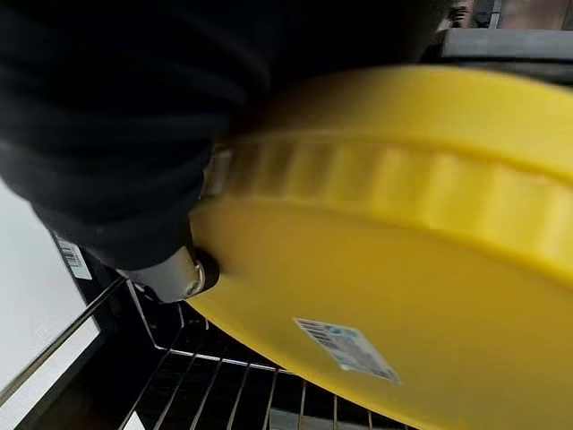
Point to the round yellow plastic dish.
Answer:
(386,252)

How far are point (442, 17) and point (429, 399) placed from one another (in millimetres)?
174

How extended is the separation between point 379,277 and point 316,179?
0.038 metres

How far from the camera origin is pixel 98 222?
0.217 ft

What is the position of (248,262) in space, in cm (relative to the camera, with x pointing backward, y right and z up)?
(-10.7, -0.9, -1.2)

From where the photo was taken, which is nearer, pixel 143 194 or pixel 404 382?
pixel 143 194

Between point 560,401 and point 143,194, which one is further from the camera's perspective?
point 560,401

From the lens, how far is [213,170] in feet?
0.260

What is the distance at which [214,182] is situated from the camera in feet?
0.260

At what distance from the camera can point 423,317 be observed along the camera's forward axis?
0.093m

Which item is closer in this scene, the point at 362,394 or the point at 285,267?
the point at 285,267

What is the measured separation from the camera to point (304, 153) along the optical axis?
0.226 feet

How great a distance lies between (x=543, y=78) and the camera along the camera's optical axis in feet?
0.369

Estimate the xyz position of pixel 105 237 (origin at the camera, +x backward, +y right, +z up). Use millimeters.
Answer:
(-70, -41, -2)

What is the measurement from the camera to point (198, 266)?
103 millimetres

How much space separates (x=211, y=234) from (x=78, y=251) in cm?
17.0

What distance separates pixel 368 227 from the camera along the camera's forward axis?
7.0 cm

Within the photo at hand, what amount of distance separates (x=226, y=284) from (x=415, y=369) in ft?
0.312
